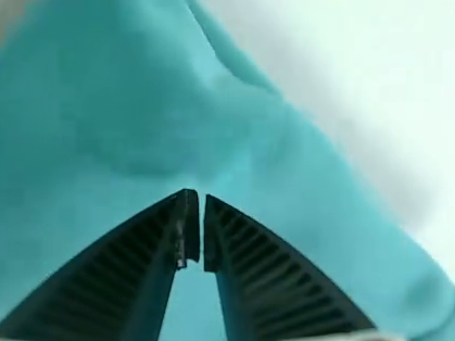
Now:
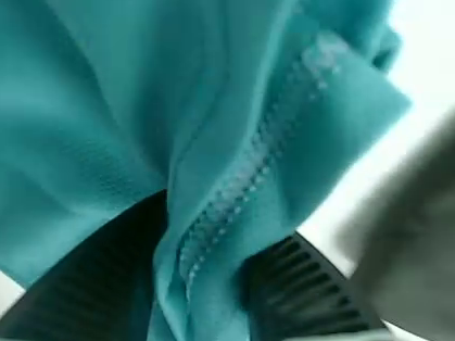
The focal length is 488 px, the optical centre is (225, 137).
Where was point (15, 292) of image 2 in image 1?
out of view
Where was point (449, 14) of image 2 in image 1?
out of view
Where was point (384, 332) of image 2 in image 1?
on the gripper
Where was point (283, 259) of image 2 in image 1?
on the gripper
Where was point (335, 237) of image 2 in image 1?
out of view
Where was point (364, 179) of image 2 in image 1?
out of view
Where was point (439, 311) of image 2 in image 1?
out of view
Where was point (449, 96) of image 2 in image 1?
out of view
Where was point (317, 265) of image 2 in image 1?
on the gripper
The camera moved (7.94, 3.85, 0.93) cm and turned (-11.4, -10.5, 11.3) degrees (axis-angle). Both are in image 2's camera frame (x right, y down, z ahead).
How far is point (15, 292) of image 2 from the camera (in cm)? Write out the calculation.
Match in image 1: out of view, so can't triangulate
Estimated depth ≈ 22.4 cm
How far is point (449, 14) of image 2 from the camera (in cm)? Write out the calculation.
Match in image 1: out of view, so can't triangulate
Estimated depth ≈ 16.1 cm
